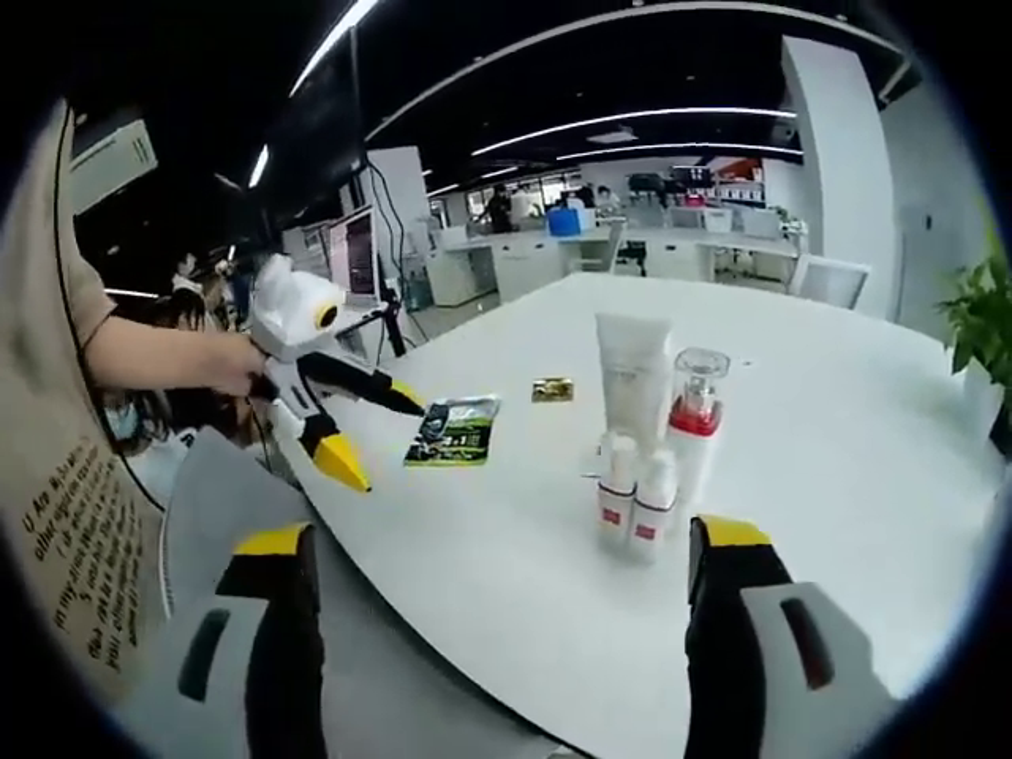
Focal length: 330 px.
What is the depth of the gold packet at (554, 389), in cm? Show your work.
True span ≈ 6.4 cm
Edges: (533, 389), (573, 389)
Span in the image = 573 − 533 = 40 px
Distance = focal length × true span ÷ span in the image = 330 × 6.4 ÷ 40 = 52.8 cm
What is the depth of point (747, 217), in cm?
203.0
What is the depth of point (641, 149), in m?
4.141
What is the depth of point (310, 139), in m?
0.516
